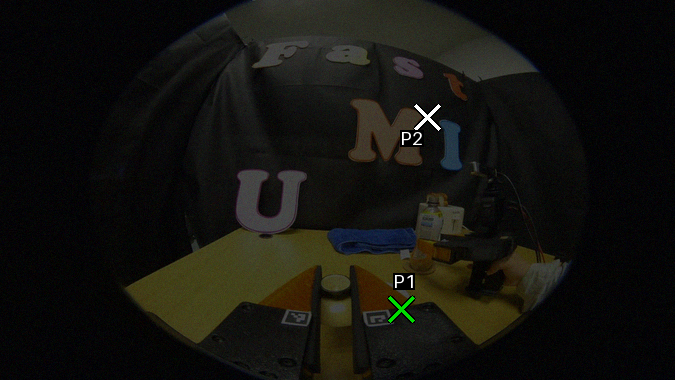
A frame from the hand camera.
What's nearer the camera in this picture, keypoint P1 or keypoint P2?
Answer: keypoint P1
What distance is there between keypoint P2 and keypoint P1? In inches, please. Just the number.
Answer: 33.1
